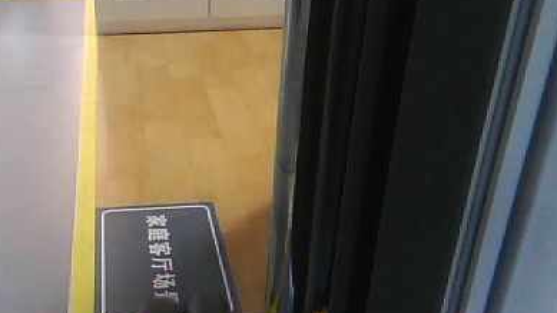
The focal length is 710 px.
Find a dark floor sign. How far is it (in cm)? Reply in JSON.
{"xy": [159, 252], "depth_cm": 169.3}
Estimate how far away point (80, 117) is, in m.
2.346
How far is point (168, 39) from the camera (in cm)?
295.4
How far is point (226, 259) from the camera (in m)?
1.674
